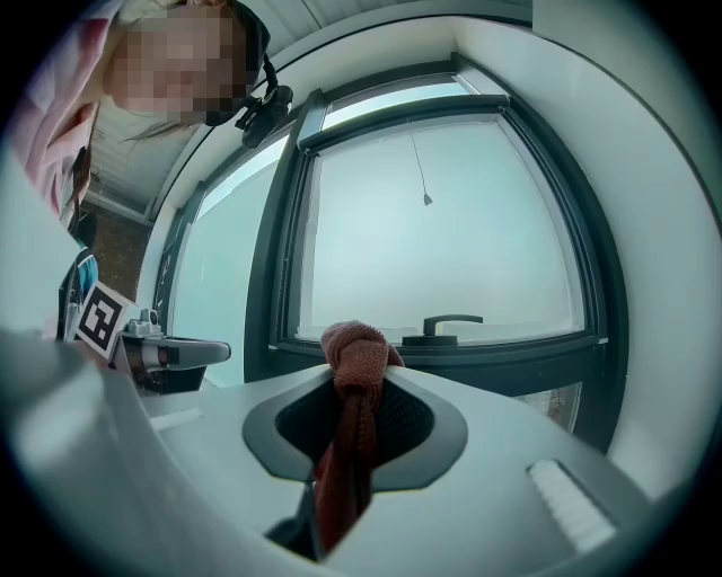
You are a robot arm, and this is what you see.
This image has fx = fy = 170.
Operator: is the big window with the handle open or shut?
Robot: it looks shut
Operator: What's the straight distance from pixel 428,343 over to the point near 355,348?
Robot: 30.6 cm
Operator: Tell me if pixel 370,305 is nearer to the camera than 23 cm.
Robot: No
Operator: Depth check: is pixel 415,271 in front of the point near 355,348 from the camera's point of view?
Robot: No
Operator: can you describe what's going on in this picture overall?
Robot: it's a fisheye view from a gripper that has some reddish-brown fabric between its jaws, in front of dark-framed windows with pale light coming through. a person in a pink top with a blurred-out face leans in at the upper left, wearing something black on their head.
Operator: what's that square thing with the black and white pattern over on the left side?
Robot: it's a printed square marker with a blocky black and white pattern.
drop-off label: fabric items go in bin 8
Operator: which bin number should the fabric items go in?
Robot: bin 8
